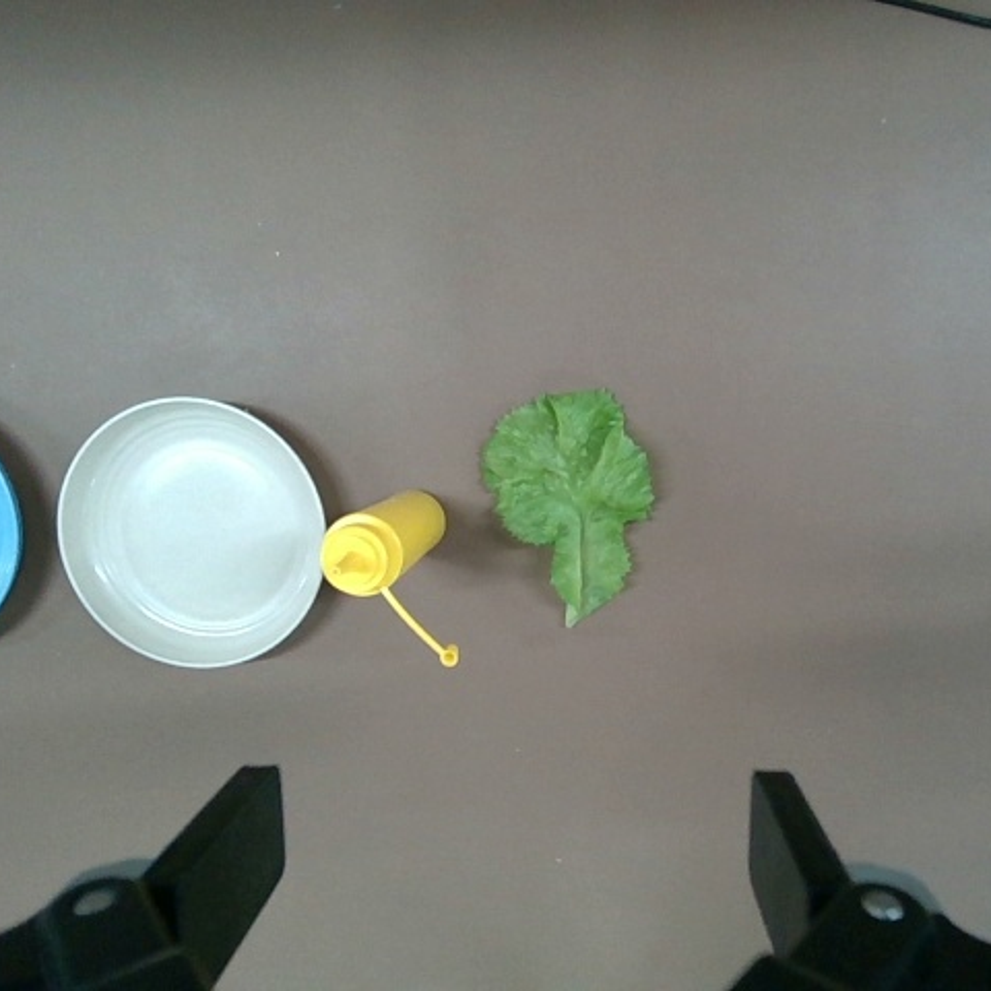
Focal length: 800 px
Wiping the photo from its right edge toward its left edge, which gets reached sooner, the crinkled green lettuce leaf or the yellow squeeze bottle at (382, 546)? The crinkled green lettuce leaf.
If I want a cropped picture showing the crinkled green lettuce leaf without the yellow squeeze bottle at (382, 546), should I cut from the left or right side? Left.
